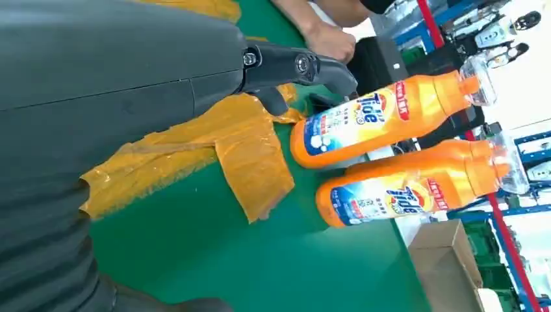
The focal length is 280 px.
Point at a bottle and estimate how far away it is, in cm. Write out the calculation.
Pixel: (400, 112)
Edges: (381, 89), (400, 140)
Apparent span = sqrt((400 - 381)**2 + (140 - 89)**2) = 54 px
True span ~ 8.1 cm
Depth = focal length * true span / apparent span = 280 * 8.1 / 54 = 42.0 cm
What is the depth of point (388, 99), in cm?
39.9
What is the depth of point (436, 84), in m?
0.374
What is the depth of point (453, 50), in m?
1.367
